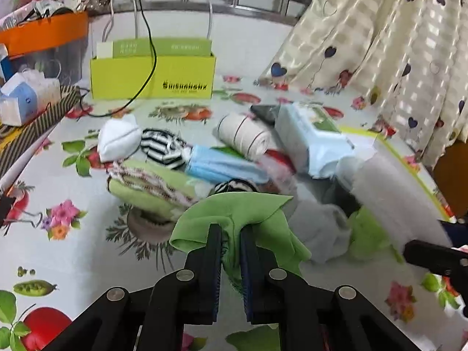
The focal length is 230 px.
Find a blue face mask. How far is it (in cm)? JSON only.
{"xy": [210, 165], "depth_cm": 22.9}
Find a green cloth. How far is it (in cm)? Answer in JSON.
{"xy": [232, 211], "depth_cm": 12.7}
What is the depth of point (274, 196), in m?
0.129
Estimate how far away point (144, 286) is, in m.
0.165
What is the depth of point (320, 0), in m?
0.458
